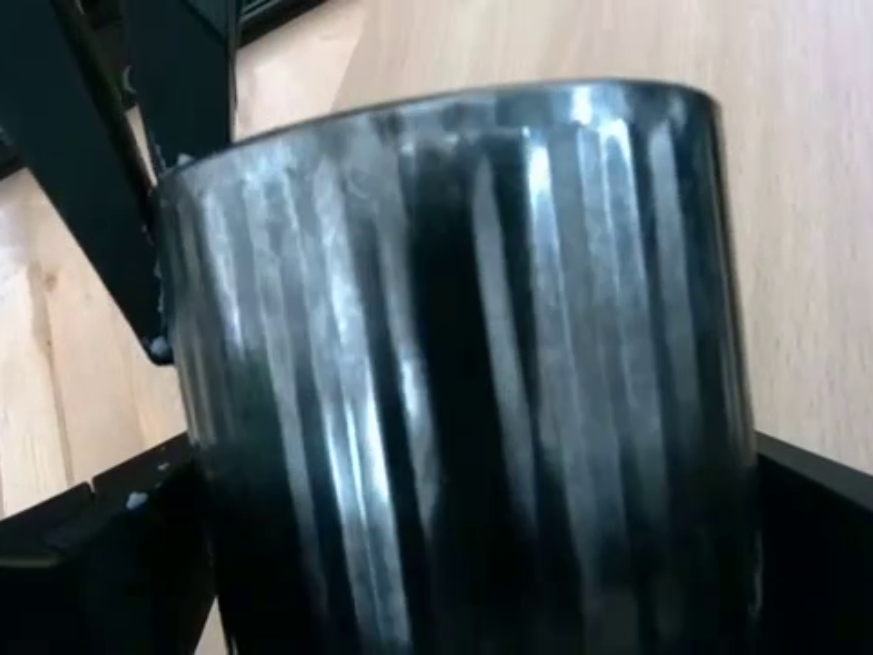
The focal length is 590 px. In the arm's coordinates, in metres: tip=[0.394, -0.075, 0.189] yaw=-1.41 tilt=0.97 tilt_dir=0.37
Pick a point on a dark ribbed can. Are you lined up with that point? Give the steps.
Dark ribbed can: pixel (453, 328)
Going straight down, the gripper lands at: (458, 432)
Offset right in the picture ≈ 0.009 m
Offset up in the picture ≈ -0.011 m (measured in the arm's xy plane; from this camera angle, the point appears above the landing spot)
Picture right, in the arm's axes = (cos(yaw), sin(yaw)) = (cos(-1.41), sin(-1.41)) = (0.160, -0.987)
Picture up, in the arm's axes = (-sin(yaw), cos(yaw)) = (0.987, 0.160)
Move = offset right * picture right + offset up * picture up = 0.009 * (0.160, -0.987) + (-0.011) * (0.987, 0.160) = (-0.009, -0.011) m
Target = tip + move = (0.394, -0.075) + (-0.009, -0.011) = (0.385, -0.086) m
Length of the move = sqrt((-0.009)^2 + (-0.011)^2) = 0.014 m
Lined up (within 0.02 m)? 0.014 < 0.02, so yes
